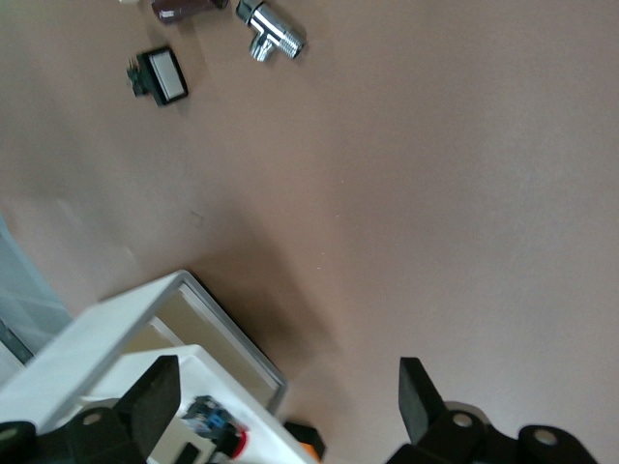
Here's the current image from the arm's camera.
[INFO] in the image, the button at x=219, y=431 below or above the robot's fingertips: Below
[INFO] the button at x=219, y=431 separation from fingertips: 32 centimetres
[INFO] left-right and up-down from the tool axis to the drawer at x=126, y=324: 23 centimetres to the left and 8 centimetres down
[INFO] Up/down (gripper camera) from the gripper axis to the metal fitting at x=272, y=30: Up
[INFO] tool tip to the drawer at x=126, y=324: 40 centimetres
